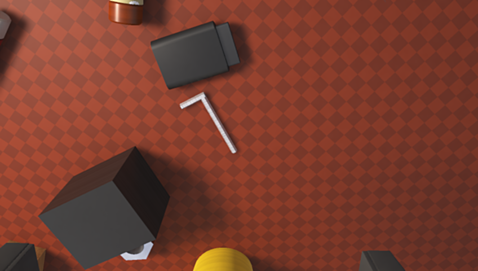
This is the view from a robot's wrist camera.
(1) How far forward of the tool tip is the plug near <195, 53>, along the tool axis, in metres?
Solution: 0.118 metres
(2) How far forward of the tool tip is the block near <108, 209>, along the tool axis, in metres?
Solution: 0.087 metres
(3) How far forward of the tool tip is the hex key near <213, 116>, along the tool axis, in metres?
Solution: 0.127 metres
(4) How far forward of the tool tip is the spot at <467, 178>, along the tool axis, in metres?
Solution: 0.133 metres
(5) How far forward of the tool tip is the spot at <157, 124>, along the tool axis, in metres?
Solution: 0.131 metres
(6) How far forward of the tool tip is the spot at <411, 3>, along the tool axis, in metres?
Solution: 0.126 metres
